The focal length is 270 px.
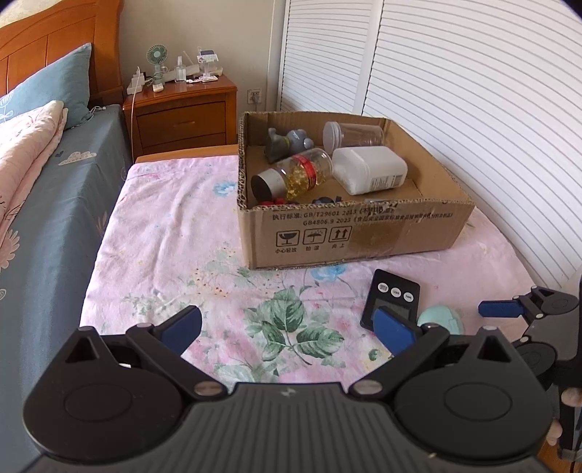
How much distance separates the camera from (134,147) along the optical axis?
3.108 ft

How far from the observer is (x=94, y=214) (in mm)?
524

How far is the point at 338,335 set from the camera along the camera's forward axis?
22.1 cm

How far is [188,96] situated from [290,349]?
40.76 inches

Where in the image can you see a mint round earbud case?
[438, 318]

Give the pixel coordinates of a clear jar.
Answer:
(355, 135)

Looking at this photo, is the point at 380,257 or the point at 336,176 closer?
the point at 380,257

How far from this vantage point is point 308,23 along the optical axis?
0.902 meters

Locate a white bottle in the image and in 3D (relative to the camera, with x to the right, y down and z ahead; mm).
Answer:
[369,169], at (96, -88, 303)

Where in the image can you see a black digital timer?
(391, 295)

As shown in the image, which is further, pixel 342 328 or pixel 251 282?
pixel 251 282

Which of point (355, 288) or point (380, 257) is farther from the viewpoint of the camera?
point (380, 257)

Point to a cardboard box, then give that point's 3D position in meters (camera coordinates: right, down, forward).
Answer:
[364,237], at (0.072, -0.007, 0.252)

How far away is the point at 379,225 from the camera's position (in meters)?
0.243

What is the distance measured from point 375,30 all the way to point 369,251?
2.363ft

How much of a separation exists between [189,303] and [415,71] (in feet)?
2.317

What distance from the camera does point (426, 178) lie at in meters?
0.333

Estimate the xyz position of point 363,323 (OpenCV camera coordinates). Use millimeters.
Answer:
(65, 69, 224)

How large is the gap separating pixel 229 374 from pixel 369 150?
30.9 centimetres

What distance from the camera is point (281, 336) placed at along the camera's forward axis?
21.8 cm

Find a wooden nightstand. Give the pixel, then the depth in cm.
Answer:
(182, 109), 92.8 cm

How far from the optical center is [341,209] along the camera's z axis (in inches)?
8.69

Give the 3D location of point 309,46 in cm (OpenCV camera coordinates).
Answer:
(9.2, -87.1, 95.9)
